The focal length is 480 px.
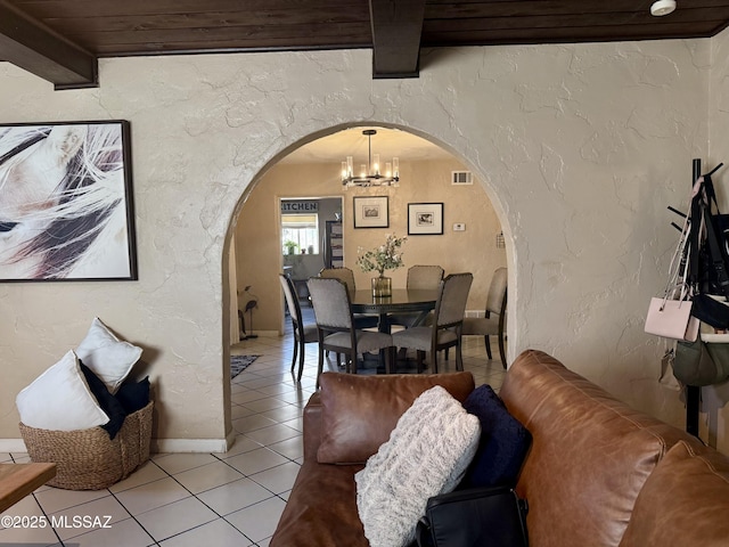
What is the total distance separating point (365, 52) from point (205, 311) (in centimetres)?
168

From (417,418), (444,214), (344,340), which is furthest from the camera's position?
(444,214)

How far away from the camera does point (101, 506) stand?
223 cm

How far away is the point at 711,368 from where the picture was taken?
7.00 ft

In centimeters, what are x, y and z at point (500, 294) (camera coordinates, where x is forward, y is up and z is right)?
(457, -20, 130)

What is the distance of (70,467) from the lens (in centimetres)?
235

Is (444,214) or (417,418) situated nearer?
(417,418)

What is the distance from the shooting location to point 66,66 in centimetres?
242

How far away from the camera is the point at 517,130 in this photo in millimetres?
2541

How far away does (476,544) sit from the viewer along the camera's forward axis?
1.19 m

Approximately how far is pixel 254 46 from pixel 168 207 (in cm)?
100

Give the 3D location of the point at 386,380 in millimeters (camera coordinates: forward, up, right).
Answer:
(1886, -420, 88)

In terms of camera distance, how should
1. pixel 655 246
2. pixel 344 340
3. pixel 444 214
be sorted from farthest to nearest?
1. pixel 444 214
2. pixel 344 340
3. pixel 655 246

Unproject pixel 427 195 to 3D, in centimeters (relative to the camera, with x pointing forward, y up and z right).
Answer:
(612, 100, 81)

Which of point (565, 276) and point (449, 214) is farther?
point (449, 214)

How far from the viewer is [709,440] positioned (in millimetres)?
2447

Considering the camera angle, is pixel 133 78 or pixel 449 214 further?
pixel 449 214

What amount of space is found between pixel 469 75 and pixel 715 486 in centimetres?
222

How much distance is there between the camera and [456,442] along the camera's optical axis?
1.33 metres

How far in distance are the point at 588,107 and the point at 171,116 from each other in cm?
225

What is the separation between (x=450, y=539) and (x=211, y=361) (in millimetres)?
1904

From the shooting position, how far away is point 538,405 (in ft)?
4.72

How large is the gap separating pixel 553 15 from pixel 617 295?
1.45 meters
